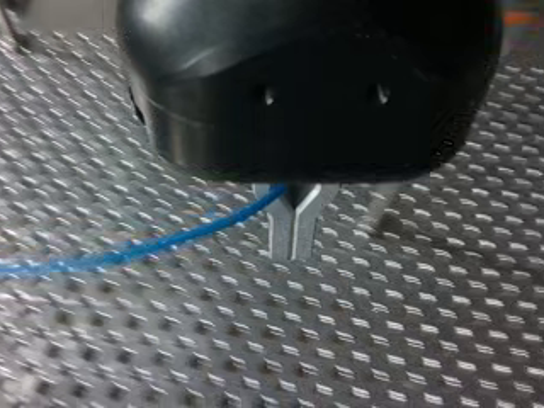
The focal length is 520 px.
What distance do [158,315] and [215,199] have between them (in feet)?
0.279

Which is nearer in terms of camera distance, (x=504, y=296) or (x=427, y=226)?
(x=504, y=296)

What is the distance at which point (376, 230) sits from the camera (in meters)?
0.336

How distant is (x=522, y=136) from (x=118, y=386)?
32.1 cm

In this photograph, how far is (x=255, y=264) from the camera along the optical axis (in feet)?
1.045

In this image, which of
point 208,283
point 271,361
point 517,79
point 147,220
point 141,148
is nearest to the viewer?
point 271,361

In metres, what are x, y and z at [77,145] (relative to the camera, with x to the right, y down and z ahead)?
(-0.136, -0.041, 0.357)

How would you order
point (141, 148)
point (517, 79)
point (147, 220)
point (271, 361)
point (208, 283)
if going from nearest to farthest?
point (271, 361), point (208, 283), point (147, 220), point (141, 148), point (517, 79)

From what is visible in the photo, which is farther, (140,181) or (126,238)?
(140,181)

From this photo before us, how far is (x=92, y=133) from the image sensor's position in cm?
36.3

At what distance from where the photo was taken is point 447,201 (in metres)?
0.351

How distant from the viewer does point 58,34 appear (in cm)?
41.2

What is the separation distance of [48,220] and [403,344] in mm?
230

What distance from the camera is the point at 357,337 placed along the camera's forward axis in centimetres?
29.9

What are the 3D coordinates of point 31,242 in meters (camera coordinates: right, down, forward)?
(-0.150, 0.024, 0.316)

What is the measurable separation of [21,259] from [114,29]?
0.683ft

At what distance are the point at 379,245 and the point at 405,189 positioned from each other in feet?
0.158

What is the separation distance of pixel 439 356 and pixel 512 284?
0.225 feet

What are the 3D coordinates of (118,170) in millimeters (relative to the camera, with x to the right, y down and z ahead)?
(-104, -23, 348)

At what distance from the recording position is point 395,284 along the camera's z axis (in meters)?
0.317

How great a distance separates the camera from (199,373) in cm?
28.3

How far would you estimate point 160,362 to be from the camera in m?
0.284

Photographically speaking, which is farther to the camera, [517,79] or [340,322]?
[517,79]
